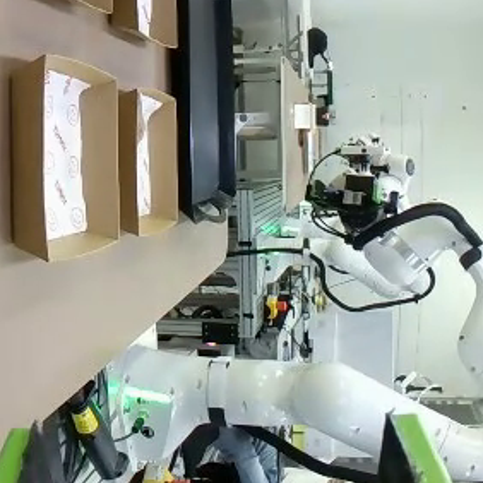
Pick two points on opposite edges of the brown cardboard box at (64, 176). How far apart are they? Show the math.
Real size ≈ 15.7 cm
Edges: (62, 57), (66, 257)
Apparent size = √((66 − 62)² + (257 − 57)²) = 200 px
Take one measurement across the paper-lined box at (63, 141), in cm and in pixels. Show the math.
Real size ≈ 15.7 cm
Edges: (62, 57), (66, 257)
Apparent size = √((66 − 62)² + (257 − 57)²) = 200 px
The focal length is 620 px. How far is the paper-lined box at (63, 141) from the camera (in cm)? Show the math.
Depth = focal length × real size / apparent size = 620 × 15.7 / 200 = 48.7 cm
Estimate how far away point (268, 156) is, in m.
2.88
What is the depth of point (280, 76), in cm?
260.2
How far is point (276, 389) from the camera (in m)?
0.96
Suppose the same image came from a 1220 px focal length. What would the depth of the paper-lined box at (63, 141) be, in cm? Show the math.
Depth = focal length × real size / apparent size = 1220 × 15.7 / 200 = 95.8 cm
